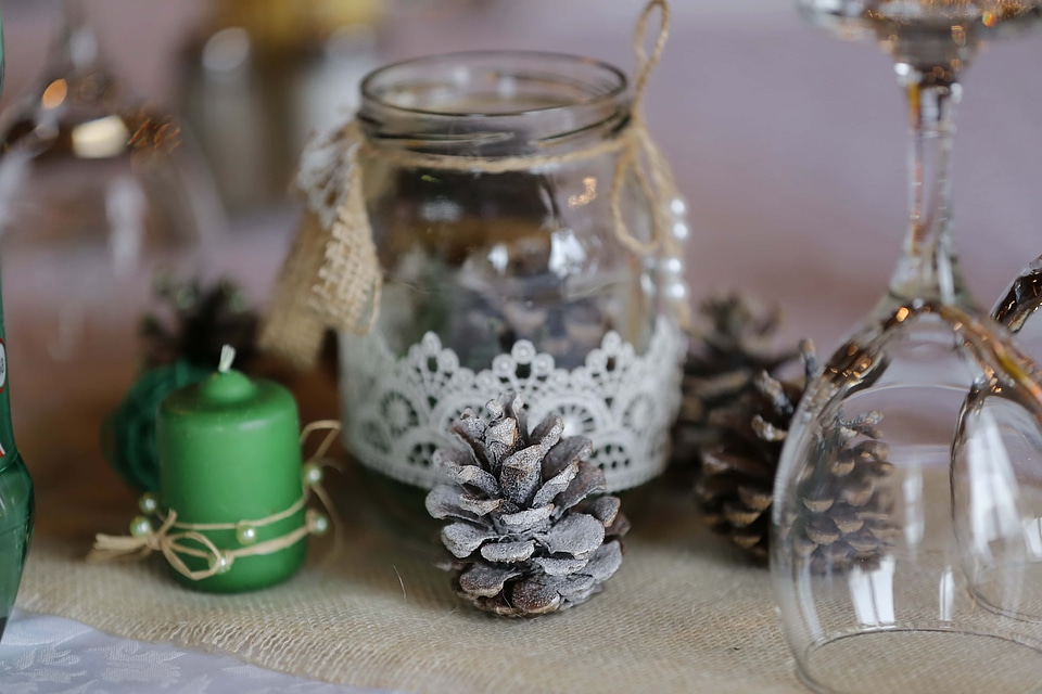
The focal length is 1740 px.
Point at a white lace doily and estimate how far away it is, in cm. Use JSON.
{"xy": [579, 396], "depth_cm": 46.3}
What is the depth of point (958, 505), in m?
0.416
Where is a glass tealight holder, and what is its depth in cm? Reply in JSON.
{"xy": [512, 264], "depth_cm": 46.6}
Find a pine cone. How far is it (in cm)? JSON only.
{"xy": [759, 463], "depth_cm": 45.6}
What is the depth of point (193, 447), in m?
0.444
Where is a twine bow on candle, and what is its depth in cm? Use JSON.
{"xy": [245, 530], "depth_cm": 44.7}
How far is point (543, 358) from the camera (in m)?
0.458
